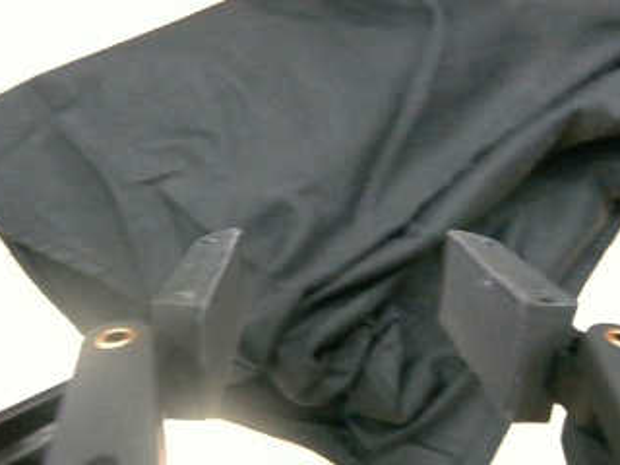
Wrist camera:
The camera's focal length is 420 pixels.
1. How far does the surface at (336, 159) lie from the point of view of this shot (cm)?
It's about 15.3cm away.
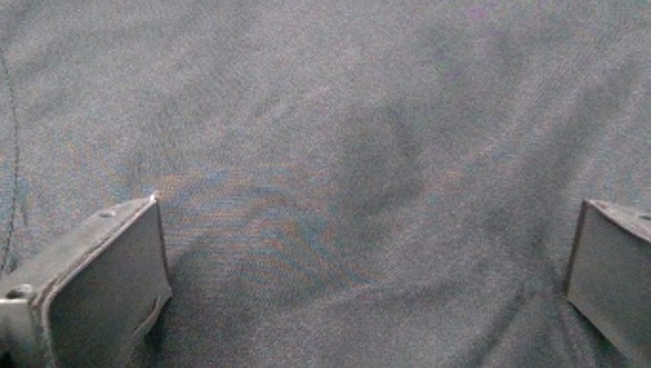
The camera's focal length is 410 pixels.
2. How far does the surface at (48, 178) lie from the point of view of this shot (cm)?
It's about 10.8cm away.
